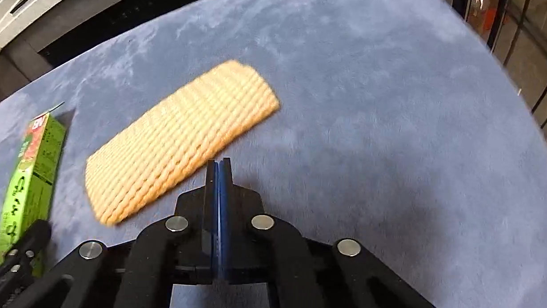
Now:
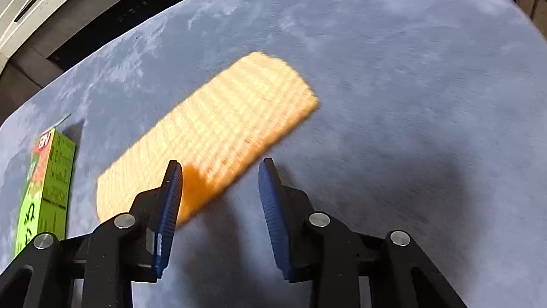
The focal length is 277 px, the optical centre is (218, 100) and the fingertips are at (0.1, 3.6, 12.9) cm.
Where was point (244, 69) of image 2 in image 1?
[220, 74]
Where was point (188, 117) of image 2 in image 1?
[171, 109]
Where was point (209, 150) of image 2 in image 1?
[186, 137]
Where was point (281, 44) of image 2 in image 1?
[255, 56]
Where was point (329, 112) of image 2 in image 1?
[289, 115]
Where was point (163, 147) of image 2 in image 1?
[148, 132]
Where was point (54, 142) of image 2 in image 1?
[48, 124]
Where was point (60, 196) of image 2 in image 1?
[48, 173]
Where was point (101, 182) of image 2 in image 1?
[90, 162]
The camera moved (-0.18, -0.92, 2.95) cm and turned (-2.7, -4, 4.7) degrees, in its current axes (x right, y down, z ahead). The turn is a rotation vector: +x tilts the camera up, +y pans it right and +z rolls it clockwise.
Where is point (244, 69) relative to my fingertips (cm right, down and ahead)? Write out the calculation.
Match in image 1: (220, 74)
Lens distortion: small
With the camera's turn undone = (220, 74) rotated by (2.7, 4, -4.7) degrees = (237, 60)
Shift in y = 60 - 69 = -9 px, too small to triangulate
Depth ≈ 16.4 cm
Right of the camera = (x - centre x) × depth / focal length = (244 - 218) × 16.4 / 277 = 1.5 cm
Down from the camera = (y - centre y) × depth / focal length = (69 - 100) × 16.4 / 277 = -1.8 cm
From the fingertips = (right, down, depth) - fingertips = (1.5, -1.8, 16.4) - (0.1, 3.6, 12.9) = (1.4, -5.4, 3.5) cm
Would closing now pinch that exact spot? no
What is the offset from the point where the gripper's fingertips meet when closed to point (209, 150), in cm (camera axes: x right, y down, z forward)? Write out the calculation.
Match in image 1: (186, 137)
Lens distortion: small
With the camera's turn undone = (186, 137) rotated by (2.7, 4, -4.7) degrees = (208, 125)
Shift in y = 125 - 150 = -25 px
Pixels from centre = 125 - 100 = 25 px
Depth = (focal length × move down - pixels from centre × move ahead) / shift = (277 × (-0.92) - 25 × 2.95) / (-25) = (-254.84 - 73.75) / (-25) = -328.59 / (-25) = 13.1 cm
Right of the camera = (x - centre x) × depth / focal length = (209 - 218) × 13.1 / 277 = -0.4 cm
Down from the camera = (y - centre y) × depth / focal length = (150 - 100) × 13.1 / 277 = 2.4 cm
From the fingertips = (right, down, depth) - fingertips = (-0.4, 2.4, 13.1) - (0.1, 3.6, 12.9) = (-0.5, -1.2, 0.2) cm
Would closing now pinch that exact spot? maybe
